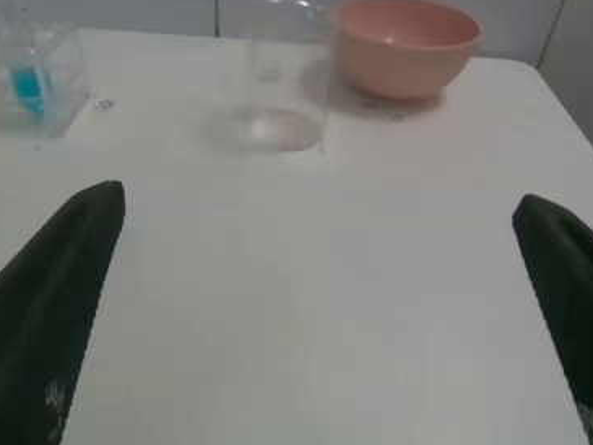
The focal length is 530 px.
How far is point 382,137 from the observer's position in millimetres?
493

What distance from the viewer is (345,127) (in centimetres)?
50.1

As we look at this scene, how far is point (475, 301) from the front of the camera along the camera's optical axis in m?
0.34

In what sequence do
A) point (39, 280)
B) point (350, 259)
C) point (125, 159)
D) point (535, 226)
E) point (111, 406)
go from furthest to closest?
1. point (125, 159)
2. point (350, 259)
3. point (111, 406)
4. point (535, 226)
5. point (39, 280)

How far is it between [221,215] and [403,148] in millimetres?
186

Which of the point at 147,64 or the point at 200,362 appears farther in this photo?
the point at 147,64

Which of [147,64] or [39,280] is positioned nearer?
[39,280]

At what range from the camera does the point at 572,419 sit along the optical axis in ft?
0.93

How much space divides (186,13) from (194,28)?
1.9 cm

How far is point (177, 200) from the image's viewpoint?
0.40 metres

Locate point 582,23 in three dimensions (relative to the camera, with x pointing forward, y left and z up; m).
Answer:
(0.632, -0.335, 0.234)

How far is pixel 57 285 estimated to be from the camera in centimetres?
8.5

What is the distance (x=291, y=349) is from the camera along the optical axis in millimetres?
303

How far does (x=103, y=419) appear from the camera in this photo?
10.29 inches

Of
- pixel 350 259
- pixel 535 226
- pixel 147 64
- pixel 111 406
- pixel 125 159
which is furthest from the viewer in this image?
pixel 147 64

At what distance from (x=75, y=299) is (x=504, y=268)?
33.2cm

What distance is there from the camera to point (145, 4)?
0.63m

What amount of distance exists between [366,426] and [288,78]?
0.30 metres

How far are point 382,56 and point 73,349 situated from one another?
0.45 m

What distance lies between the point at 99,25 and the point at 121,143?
0.897 ft

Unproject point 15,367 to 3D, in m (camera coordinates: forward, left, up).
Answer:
(0.071, 0.039, -0.020)

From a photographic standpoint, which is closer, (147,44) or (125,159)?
(125,159)

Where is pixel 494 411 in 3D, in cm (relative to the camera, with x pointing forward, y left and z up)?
(28.3, -10.5, -10.1)
